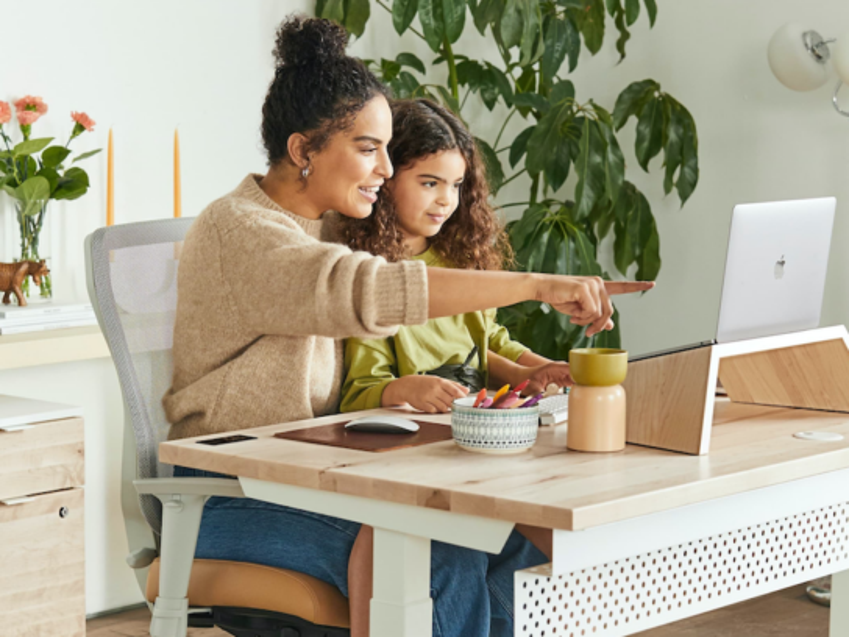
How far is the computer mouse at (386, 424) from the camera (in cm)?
327.2
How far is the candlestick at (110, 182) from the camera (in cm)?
460.4
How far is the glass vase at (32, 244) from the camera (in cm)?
444.4
